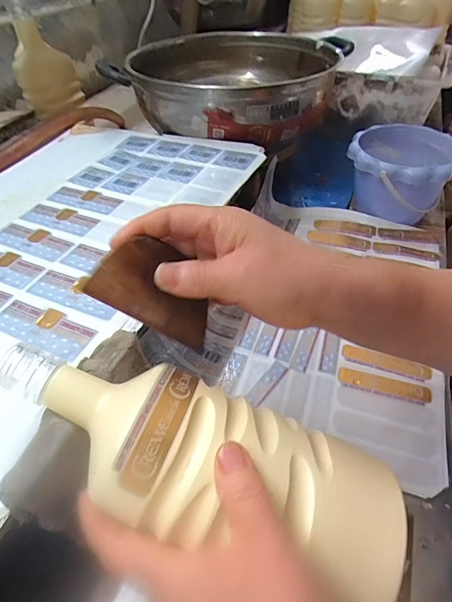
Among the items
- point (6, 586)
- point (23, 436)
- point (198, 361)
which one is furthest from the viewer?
point (198, 361)

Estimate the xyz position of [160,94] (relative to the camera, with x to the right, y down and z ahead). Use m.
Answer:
(-0.088, -0.280, 0.522)

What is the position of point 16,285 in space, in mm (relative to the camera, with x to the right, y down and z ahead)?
(-193, -14, 356)

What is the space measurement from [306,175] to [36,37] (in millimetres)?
475

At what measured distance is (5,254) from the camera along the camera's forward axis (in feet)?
1.28

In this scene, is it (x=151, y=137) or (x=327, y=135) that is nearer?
(x=151, y=137)

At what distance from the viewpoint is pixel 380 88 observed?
0.72 m

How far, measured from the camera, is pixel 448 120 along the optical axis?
1.76 meters

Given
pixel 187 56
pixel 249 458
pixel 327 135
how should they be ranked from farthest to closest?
pixel 327 135, pixel 187 56, pixel 249 458

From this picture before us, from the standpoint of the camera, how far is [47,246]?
0.39 metres

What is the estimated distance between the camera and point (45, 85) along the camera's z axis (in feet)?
2.00

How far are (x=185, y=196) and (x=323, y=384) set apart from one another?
0.854ft

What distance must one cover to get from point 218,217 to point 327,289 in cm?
8.0

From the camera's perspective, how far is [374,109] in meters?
0.77

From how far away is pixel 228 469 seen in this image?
0.20 metres

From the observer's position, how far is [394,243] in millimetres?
575

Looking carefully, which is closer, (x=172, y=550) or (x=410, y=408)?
(x=172, y=550)

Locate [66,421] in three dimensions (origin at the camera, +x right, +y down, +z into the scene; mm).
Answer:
(-95, 72, 229)

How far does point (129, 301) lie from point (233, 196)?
26.1cm

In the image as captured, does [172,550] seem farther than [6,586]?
No

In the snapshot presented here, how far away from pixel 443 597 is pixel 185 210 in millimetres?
340

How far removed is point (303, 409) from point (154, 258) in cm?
23.8

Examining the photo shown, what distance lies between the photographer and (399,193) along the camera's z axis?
542 millimetres
